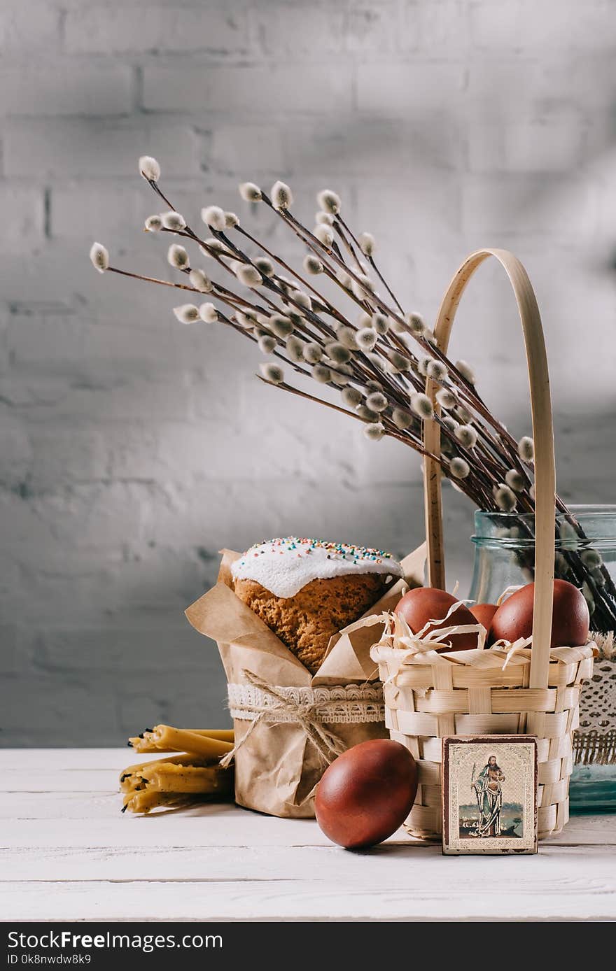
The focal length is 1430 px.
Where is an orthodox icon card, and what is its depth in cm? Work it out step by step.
Location: (490, 795)
Endpoints: (488, 853), (492, 735)
Span in pixels = √((492 − 488)² + (853 − 735)²) = 118 px
Real span ≈ 5.7 cm
Depth = focal length × real span ÷ span in pixels = 1430 × 5.7 ÷ 118 = 69.1 cm
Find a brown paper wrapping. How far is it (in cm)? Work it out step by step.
Location: (265, 656)
Endpoints: (238, 553), (273, 813)
Span in pixels = √((273 − 238)² + (813 − 553)²) = 262 px
Real span ≈ 14.2 cm
Depth = focal length × real span ÷ span in pixels = 1430 × 14.2 ÷ 262 = 77.5 cm
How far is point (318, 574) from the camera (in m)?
0.777
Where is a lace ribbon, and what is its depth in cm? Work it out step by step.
Location: (304, 710)
Endpoints: (230, 708), (383, 712)
Span in pixels = √((383 − 230)² + (712 − 708)²) = 153 px
Real span ≈ 8.2 cm
Depth = focal length × real span ÷ span in pixels = 1430 × 8.2 ÷ 153 = 76.6 cm
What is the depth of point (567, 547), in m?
0.762
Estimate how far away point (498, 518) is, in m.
0.768
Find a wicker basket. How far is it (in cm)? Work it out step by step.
Location: (484, 677)
Endpoints: (435, 837), (508, 254)
Span in pixels = √((508 − 435)² + (837 − 254)²) = 588 px
Real span ≈ 28.8 cm
Depth = focal length × real span ÷ span in pixels = 1430 × 28.8 ÷ 588 = 70.0 cm
